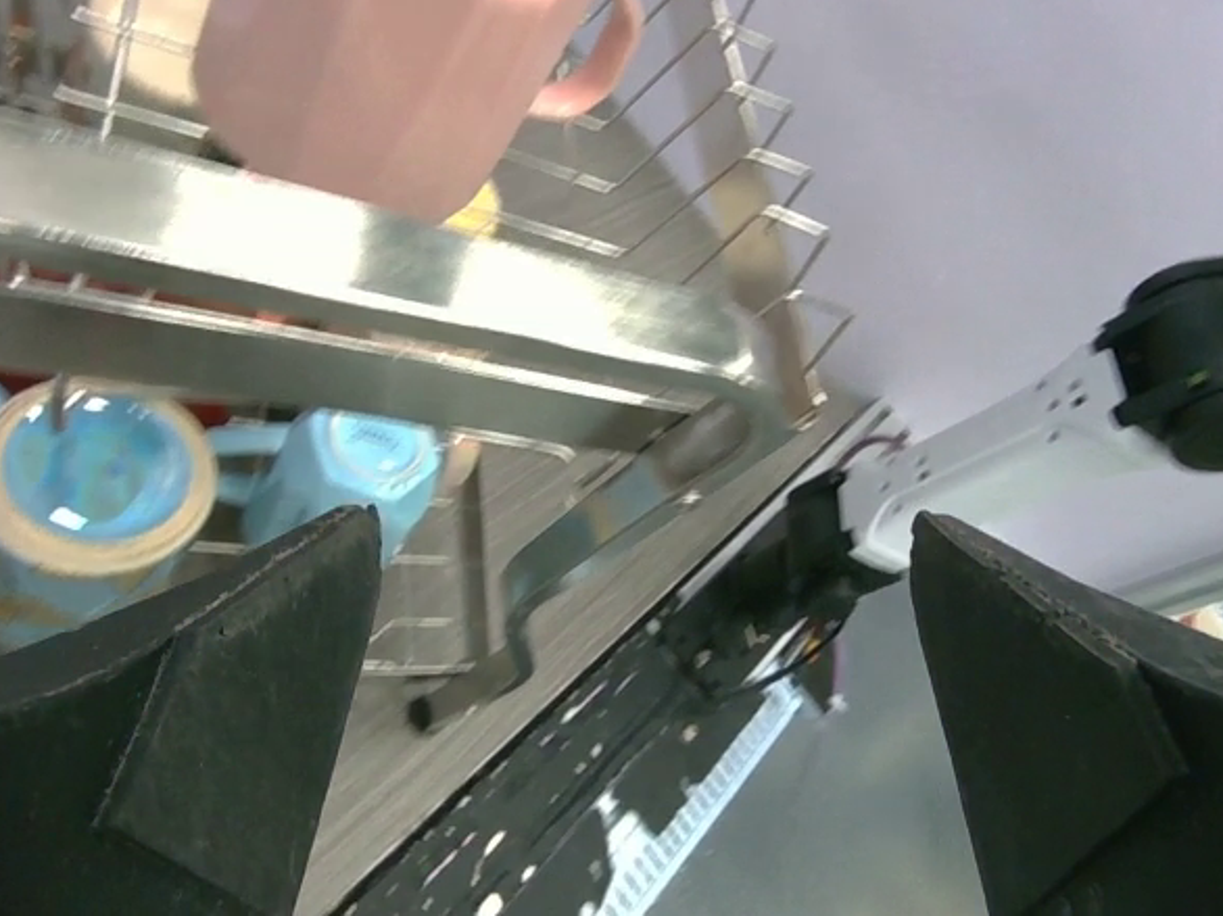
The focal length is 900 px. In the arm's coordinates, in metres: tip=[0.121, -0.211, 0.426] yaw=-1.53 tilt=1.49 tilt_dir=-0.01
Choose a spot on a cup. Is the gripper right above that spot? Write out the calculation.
Cup: pixel (82, 497)
Going straight down, the gripper lands at: (185, 863)
Error right in the picture ≈ -0.090 m
Error up in the picture ≈ 0.097 m
Picture right, in the arm's axes = (cos(yaw), sin(yaw)) = (cos(-1.53), sin(-1.53)) = (0.041, -0.999)
Picture up, in the arm's axes = (-sin(yaw), cos(yaw)) = (0.999, 0.041)
Move = error right * picture right + error up * picture up = -0.090 * (0.041, -0.999) + 0.097 * (0.999, 0.041) = (0.093, 0.094) m
Target = tip + move = (0.121, -0.211) + (0.093, 0.094) = (0.214, -0.117) m
Distance to move = sqrt(0.093^2 + 0.094^2) = 0.132 m
Lined up (within 0.02 m)? 0.132 >= 0.02, so no
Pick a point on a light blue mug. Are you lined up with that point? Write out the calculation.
Light blue mug: pixel (353, 458)
Going straight down, the gripper lands at: (185, 863)
Error right in the picture ≈ 0.004 m
Error up in the picture ≈ 0.149 m
Picture right, in the arm's axes = (cos(yaw), sin(yaw)) = (cos(-1.53), sin(-1.53)) = (0.041, -0.999)
Picture up, in the arm's axes = (-sin(yaw), cos(yaw)) = (0.999, 0.041)
Move = error right * picture right + error up * picture up = 0.004 * (0.041, -0.999) + 0.149 * (0.999, 0.041) = (0.149, 0.002) m
Target = tip + move = (0.121, -0.211) + (0.149, 0.002) = (0.270, -0.209) m
Distance to move = sqrt(0.149^2 + 0.002^2) = 0.149 m
Lined up (within 0.02 m)? 0.149 >= 0.02, so no
